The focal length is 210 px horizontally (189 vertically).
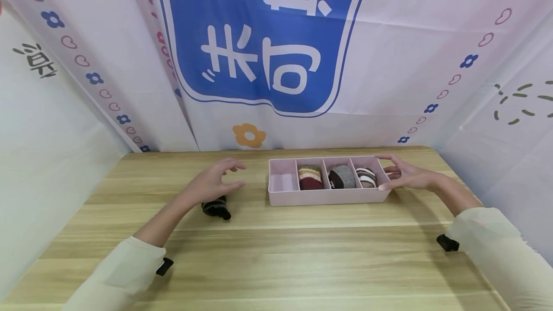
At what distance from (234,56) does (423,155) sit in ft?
1.993

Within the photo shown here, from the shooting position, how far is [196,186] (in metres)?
0.378

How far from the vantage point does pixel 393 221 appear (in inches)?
18.93

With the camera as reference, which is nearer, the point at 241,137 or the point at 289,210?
the point at 289,210

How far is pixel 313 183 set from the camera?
0.526m

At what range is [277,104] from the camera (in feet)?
1.767

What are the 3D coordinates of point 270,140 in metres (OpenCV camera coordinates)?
(-0.040, -0.053, 0.653)

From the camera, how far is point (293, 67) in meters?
0.450

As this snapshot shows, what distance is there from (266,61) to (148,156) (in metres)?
0.504

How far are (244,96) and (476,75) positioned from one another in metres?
0.560

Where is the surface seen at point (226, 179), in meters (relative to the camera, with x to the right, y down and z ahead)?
(-0.155, 0.071, 0.563)

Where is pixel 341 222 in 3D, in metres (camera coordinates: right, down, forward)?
(0.134, 0.171, 0.479)

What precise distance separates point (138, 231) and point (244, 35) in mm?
447

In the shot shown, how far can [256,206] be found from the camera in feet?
1.691

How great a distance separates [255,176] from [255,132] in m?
0.149

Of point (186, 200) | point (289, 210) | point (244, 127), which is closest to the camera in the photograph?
point (186, 200)

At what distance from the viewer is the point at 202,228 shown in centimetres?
46.7

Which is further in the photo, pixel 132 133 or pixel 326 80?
pixel 132 133

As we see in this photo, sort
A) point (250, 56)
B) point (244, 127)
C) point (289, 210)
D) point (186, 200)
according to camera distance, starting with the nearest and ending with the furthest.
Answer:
point (186, 200) → point (250, 56) → point (289, 210) → point (244, 127)

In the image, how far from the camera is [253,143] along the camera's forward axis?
2.156 ft

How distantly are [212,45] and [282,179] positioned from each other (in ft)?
1.292

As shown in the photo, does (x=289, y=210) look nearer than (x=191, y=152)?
Yes

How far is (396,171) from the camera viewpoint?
545 millimetres
